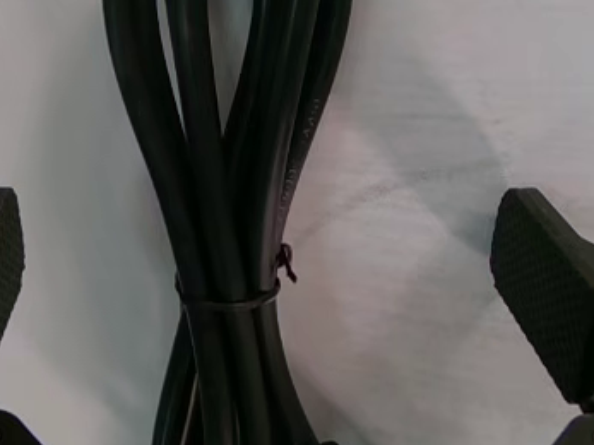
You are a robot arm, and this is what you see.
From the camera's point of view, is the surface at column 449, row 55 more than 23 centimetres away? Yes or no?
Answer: no
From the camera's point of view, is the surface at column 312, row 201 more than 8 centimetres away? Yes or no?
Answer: yes
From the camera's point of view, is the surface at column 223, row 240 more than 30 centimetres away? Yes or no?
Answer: no
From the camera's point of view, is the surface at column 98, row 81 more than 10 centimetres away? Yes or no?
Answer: yes
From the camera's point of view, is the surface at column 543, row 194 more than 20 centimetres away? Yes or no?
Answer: no
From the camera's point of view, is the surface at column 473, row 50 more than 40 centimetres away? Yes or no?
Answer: no
